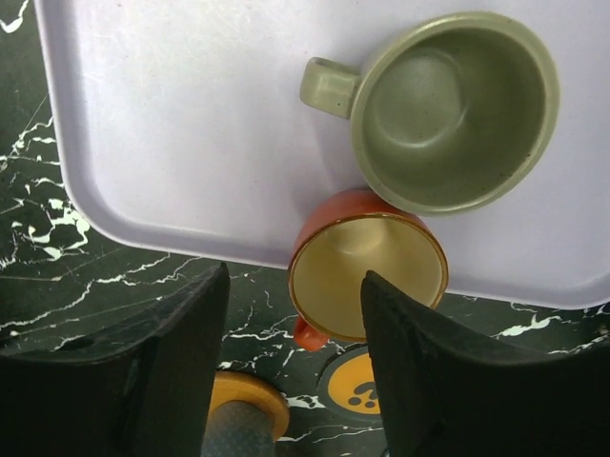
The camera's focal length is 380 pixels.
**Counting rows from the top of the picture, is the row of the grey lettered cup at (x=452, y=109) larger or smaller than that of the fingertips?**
smaller

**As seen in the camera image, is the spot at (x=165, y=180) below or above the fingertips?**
above

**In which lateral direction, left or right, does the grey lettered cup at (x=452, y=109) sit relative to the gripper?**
right

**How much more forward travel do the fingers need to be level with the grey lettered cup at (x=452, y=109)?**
0.06 m

